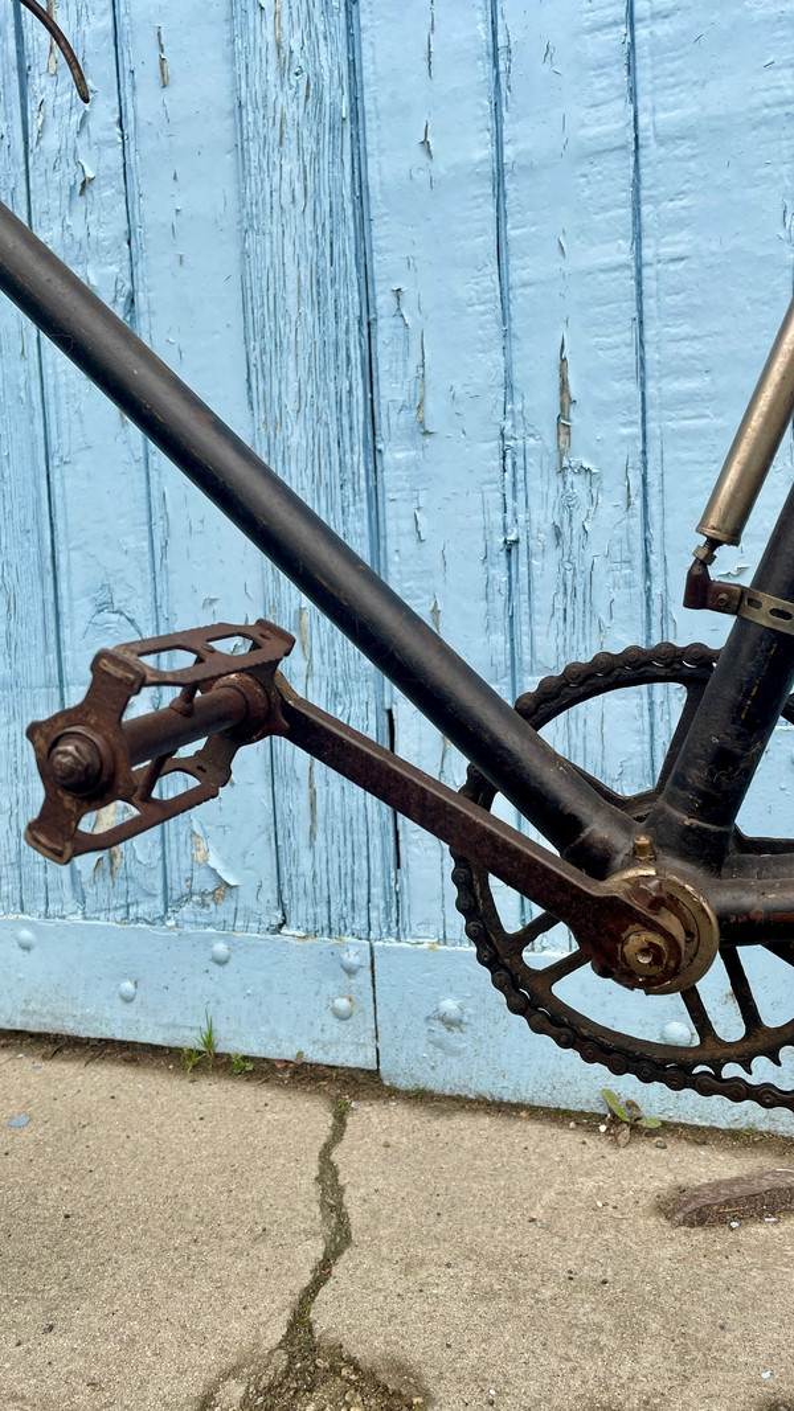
[request] How much more distant than the pedal @ 155,737 is pixel 626,222 (cm)? Answer in a sentence.
[reply] The camera's distance to pixel 626,222 is greater than its distance to the pedal @ 155,737 by 26.0 centimeters.
[request] Depth estimate for the rusty metal part @ 485,837, please. [cm] Answer in a sentence.
[reply] The rusty metal part @ 485,837 sits 46.7 centimeters from the camera.
[request] Quick check: how far is the rusty metal part @ 485,837 from the pedal @ 155,737 (cm)? Answer in a sentence.
[reply] The rusty metal part @ 485,837 and the pedal @ 155,737 are 12.4 centimeters apart.
[request] Which is closer to the camera if you compare pixel 720,159 and pixel 125,677? Answer in a sentence.
[reply] In the depth comparison of pixel 720,159 and pixel 125,677, the closer one is pixel 125,677.
